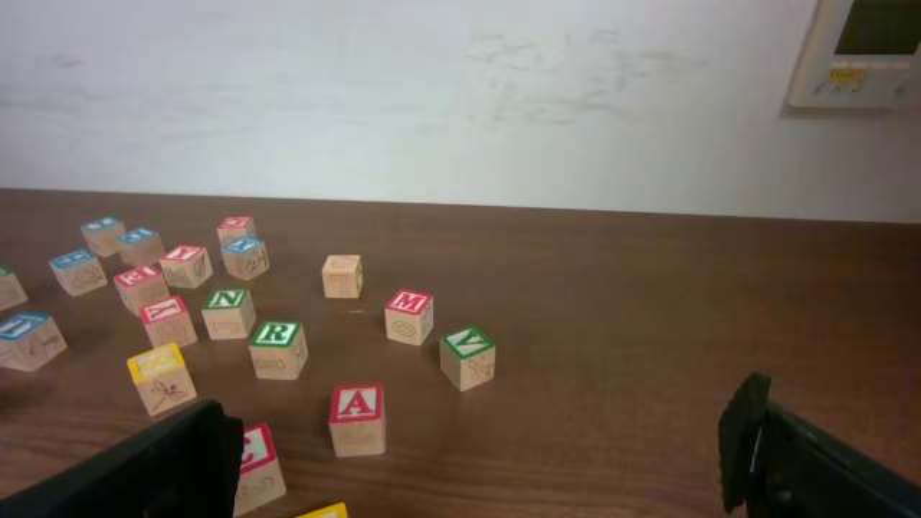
the block at (356, 412) width = 3.2 cm
Euclidean distance the block at (356, 412) to the cube at (468, 347) = 9.0 cm
